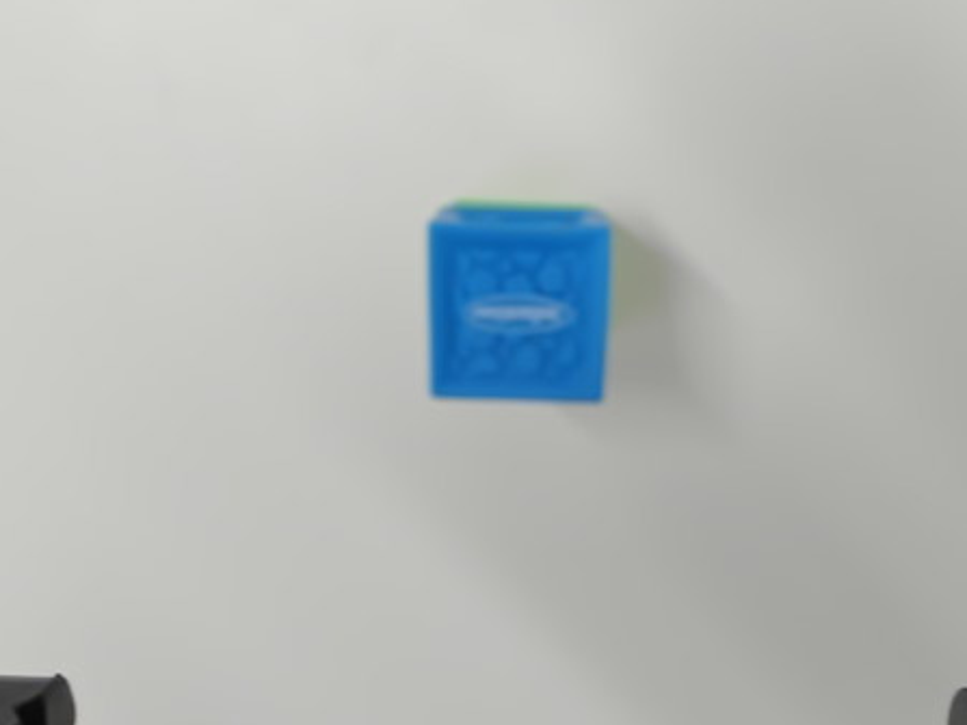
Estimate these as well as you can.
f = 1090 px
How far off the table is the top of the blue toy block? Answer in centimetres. 10.1
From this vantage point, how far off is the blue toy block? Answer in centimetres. 32.6
